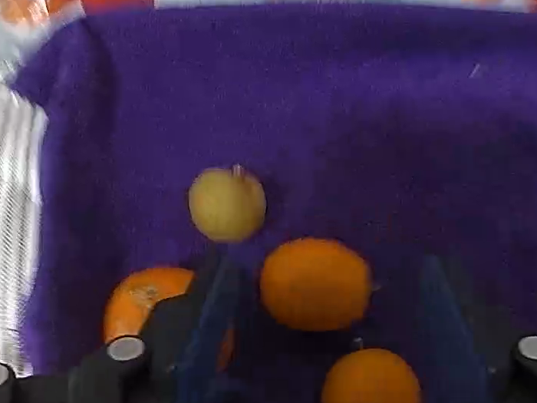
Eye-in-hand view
[request] If the robot pushed the orange near [316, 285] sideways toward the yellow-green fruit near [228, 204], would it push to the left or right, as seen by the camera?
[reply] left
[request] If you swept your eyes up from the bottom edge of the picture, which of the yellow-green fruit near [228, 204] or the orange near [316, 285] would you come to first?
[reply] the orange
